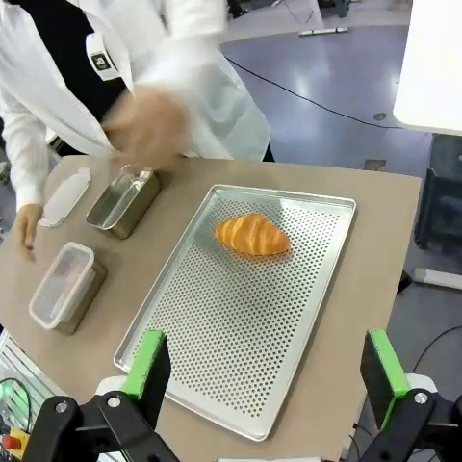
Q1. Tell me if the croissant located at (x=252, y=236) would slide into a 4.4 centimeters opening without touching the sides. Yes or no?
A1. No.

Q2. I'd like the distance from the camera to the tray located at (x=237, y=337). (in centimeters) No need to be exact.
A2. Around 51 centimeters.

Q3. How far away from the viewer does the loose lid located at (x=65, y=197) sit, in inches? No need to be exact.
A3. Estimated at 37 inches.

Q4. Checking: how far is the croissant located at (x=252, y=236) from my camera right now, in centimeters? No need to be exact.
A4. It's 56 centimeters away.

